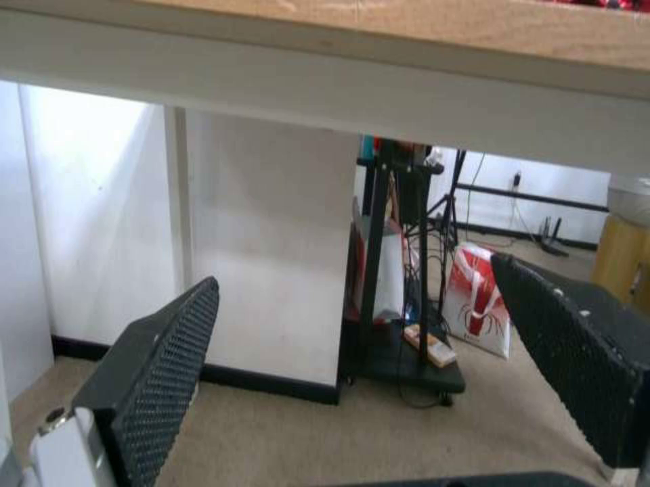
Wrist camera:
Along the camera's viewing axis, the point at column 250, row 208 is 88.2 cm out.
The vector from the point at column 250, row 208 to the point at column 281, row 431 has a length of 46.4 cm.
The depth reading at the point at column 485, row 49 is 18.1 cm.
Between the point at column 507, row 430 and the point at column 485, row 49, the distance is 109.5 cm.
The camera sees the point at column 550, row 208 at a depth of 286.7 cm.
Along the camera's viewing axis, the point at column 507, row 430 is 102.8 cm out.
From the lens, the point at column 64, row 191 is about 89.9 cm away.
